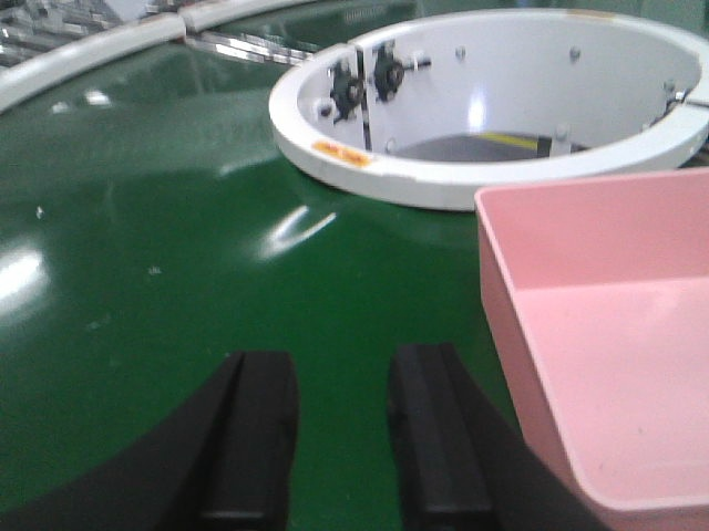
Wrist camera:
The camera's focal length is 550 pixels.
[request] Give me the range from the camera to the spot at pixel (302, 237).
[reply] Around 21.8 in.
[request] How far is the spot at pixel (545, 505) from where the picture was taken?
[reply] Roughly 2.8 in from the viewpoint.
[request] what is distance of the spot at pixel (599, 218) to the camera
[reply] Its depth is about 16.4 in.
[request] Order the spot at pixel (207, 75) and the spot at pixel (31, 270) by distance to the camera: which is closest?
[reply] The spot at pixel (31, 270) is closest.
